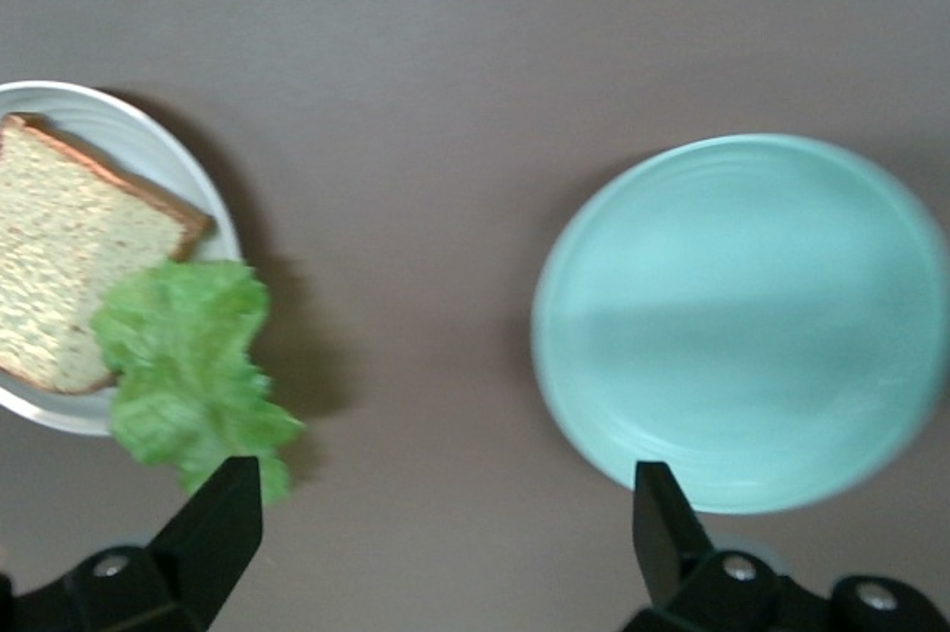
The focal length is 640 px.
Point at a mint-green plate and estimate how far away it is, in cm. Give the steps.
Pixel: (748, 323)
Endpoints: (746, 135), (746, 514)
Span in the image = 514 - 135 = 379 px
Real span: about 19.8 cm
Depth = focal length * real span / span in the image = 640 * 19.8 / 379 = 33.4 cm
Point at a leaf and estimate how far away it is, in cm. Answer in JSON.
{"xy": [190, 372], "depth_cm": 33.8}
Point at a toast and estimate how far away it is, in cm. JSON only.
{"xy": [56, 277], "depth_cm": 35.2}
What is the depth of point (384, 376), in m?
0.37
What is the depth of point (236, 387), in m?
0.34
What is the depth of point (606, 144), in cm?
32.6
